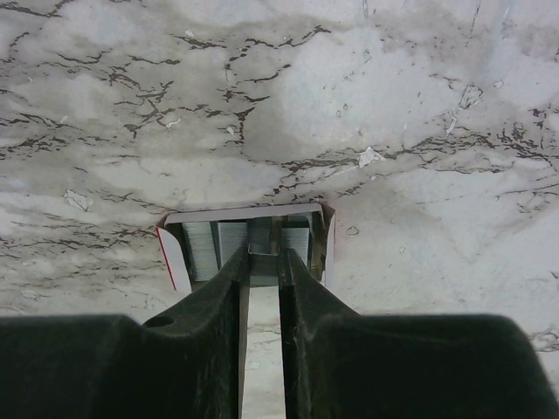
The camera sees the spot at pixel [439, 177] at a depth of 5.8 inches.
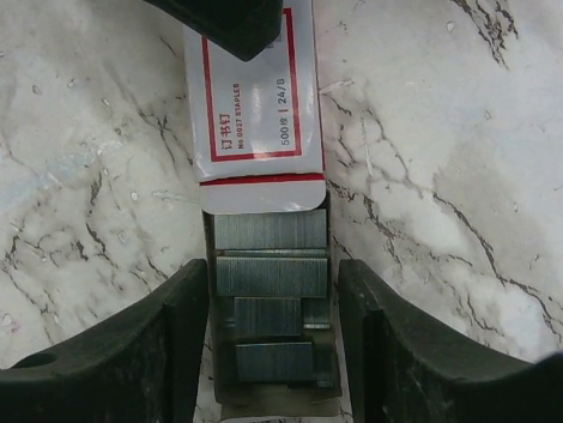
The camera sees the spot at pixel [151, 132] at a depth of 6.0 inches.
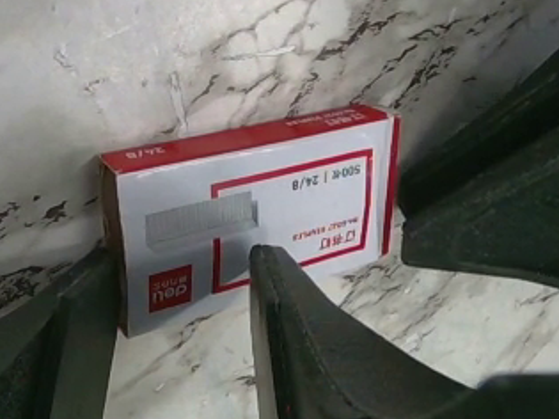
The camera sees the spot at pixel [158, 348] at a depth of 6.6 inches.
